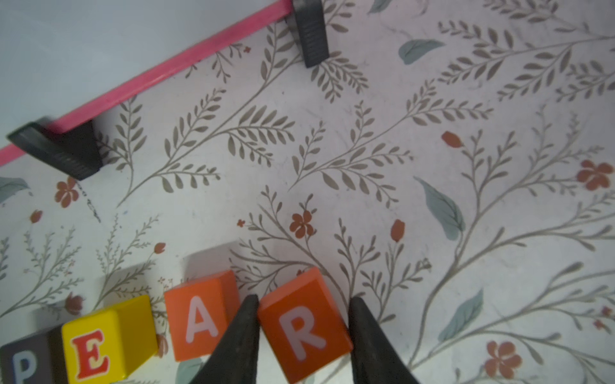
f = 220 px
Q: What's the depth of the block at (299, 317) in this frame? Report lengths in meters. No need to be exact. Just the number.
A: 0.09
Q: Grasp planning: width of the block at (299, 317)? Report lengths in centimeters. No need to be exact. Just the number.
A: 3
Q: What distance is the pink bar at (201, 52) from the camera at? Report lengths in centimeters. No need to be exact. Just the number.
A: 10
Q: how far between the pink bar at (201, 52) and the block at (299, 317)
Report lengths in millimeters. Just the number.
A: 121
